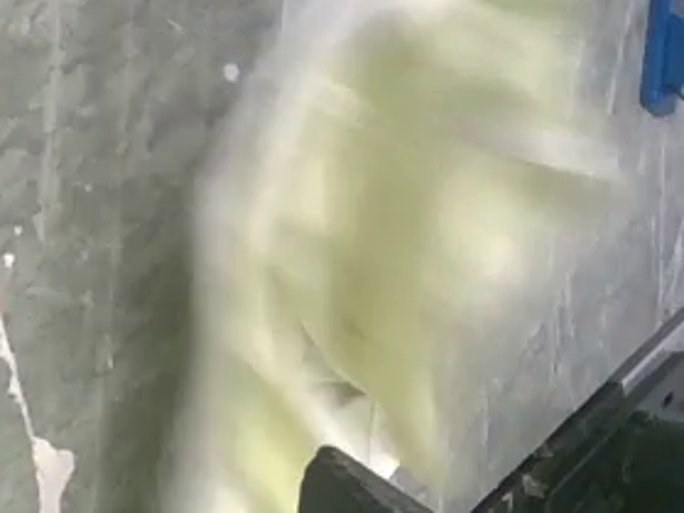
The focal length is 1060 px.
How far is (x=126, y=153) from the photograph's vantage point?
1.057 feet

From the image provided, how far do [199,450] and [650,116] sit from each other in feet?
1.31

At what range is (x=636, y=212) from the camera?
64.4cm

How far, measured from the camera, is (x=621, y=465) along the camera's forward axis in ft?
1.99

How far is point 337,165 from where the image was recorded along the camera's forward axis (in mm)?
412

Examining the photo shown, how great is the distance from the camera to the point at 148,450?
333mm

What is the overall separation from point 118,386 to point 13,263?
5.7cm

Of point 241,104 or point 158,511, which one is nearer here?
point 158,511

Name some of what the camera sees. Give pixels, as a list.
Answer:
- cream underwear [371,231]

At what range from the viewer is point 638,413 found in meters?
0.63

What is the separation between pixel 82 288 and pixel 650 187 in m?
0.43

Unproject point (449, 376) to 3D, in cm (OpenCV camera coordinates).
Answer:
(4.4, 5.3, 48.5)

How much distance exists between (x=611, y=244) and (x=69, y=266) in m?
0.39

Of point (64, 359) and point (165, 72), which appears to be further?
point (165, 72)

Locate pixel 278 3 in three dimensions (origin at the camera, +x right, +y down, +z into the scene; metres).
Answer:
(-0.024, -0.088, 0.382)

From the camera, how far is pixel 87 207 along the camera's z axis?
0.31 metres

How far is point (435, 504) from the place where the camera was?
479 mm

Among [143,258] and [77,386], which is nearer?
[77,386]
